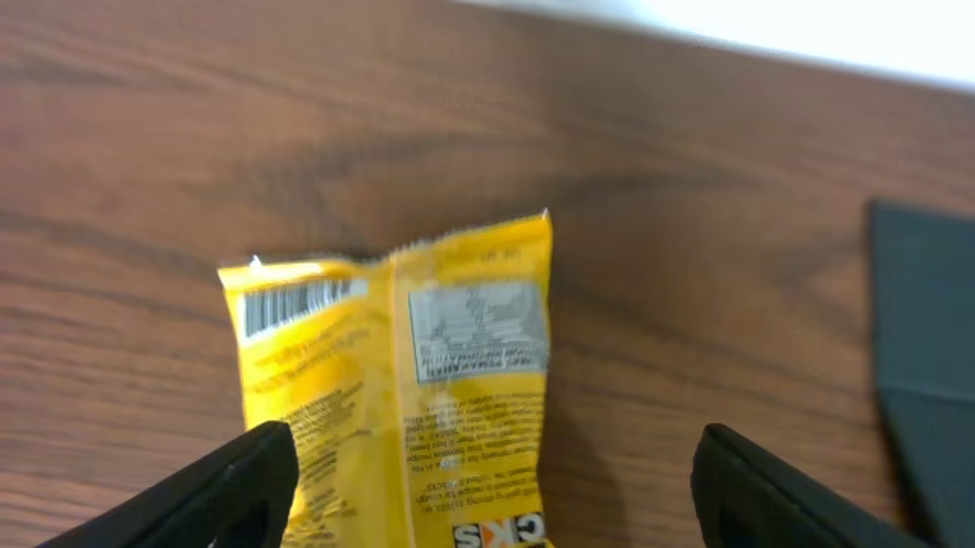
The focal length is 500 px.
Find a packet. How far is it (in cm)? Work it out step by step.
Position in the image: (393, 344)
Edge pixels: (247, 427), (545, 380)
Size in pixels = √((545 - 247)² + (427 - 380)²) = 302 px
Physical size ≈ 8.4 cm
Distance = focal length × physical size / size in pixels = 500 × 8.4 / 302 = 13.9 cm
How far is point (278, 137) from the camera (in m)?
0.19
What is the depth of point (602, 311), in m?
0.18
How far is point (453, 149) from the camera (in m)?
0.19
